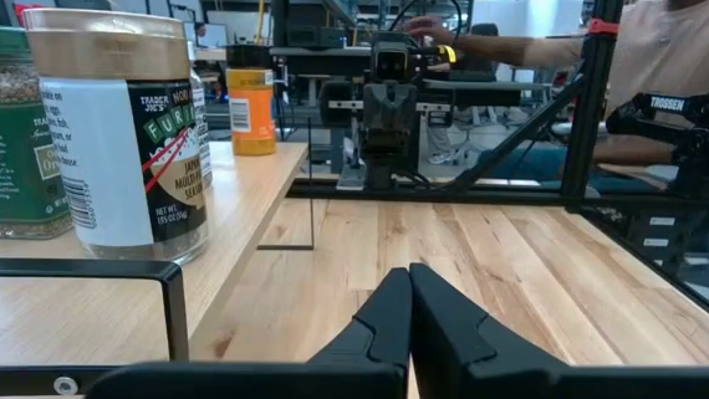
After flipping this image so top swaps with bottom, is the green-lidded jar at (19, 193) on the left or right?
Left
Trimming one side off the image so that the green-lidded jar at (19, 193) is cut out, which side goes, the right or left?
Left
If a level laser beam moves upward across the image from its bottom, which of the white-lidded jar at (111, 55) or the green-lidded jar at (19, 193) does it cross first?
The green-lidded jar
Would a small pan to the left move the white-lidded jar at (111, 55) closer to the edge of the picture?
No
